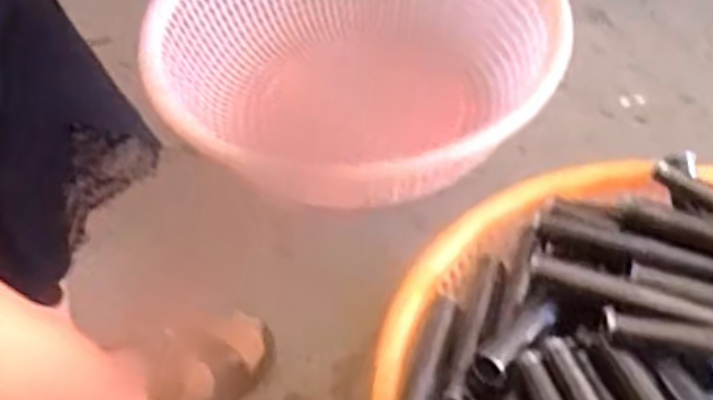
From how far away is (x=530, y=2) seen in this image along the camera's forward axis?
91.7 centimetres

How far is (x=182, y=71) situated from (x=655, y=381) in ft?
1.795

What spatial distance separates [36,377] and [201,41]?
0.653m

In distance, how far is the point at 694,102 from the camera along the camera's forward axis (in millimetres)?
922

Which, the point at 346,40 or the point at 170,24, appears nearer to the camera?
the point at 170,24

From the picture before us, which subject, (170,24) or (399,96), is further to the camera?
(399,96)

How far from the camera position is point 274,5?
100.5 cm

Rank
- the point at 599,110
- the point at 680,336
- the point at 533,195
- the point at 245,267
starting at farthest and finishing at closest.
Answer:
1. the point at 599,110
2. the point at 245,267
3. the point at 533,195
4. the point at 680,336

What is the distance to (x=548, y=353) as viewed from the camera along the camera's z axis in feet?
1.979

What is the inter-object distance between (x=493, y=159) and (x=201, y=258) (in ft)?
1.009

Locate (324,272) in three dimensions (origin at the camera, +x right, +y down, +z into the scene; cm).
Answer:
(-3.0, 6.7, 84.2)

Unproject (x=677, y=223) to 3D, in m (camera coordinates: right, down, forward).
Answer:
(0.234, 0.017, 0.658)

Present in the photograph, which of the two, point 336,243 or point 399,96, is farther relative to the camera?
point 399,96

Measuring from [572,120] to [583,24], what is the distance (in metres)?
0.142

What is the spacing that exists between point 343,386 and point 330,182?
17.0cm

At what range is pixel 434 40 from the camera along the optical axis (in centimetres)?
99.5

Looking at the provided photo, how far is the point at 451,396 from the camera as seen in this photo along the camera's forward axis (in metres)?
0.590

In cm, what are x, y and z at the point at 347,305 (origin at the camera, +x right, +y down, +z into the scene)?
(-0.8, 9.3, 81.0)

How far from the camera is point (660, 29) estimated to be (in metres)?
0.998

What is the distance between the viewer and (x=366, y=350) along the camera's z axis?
765mm

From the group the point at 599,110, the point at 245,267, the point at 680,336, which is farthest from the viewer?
the point at 599,110

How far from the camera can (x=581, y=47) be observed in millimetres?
1002
